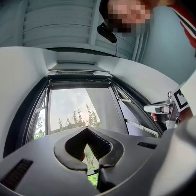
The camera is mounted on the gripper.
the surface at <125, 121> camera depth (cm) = 53.2
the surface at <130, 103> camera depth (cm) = 50.0
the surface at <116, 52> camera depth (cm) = 126.0
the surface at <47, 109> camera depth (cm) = 33.5
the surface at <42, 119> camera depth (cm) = 27.6
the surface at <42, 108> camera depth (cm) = 28.5
